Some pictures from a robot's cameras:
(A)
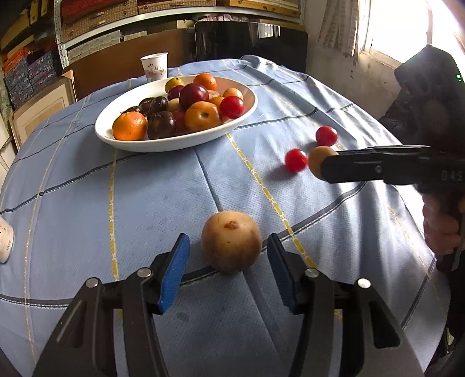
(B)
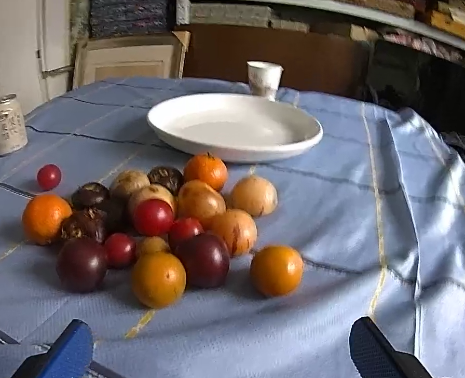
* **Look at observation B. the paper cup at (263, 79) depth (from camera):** 64.3 cm
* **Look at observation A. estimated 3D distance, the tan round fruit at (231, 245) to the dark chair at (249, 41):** 141.4 cm
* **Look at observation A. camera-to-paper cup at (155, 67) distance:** 35.5 cm
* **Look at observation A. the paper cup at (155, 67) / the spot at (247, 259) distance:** 47.2 cm
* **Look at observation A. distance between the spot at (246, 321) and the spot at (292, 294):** 6.1 cm
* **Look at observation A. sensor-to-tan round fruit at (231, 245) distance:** 11.1 cm
